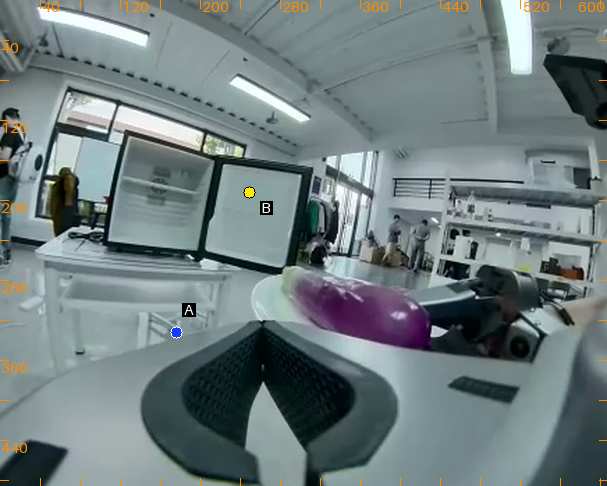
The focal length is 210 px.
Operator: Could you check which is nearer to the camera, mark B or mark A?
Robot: Looks like mark B.
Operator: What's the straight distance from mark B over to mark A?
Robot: Best guess: 1.36 metres.
